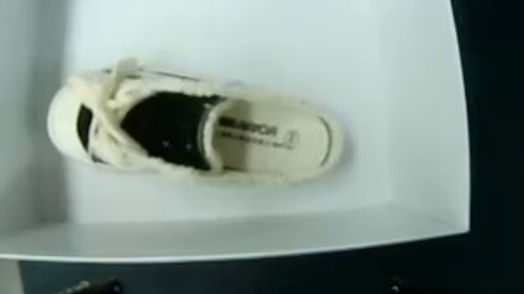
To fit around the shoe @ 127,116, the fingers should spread 2.9 in.
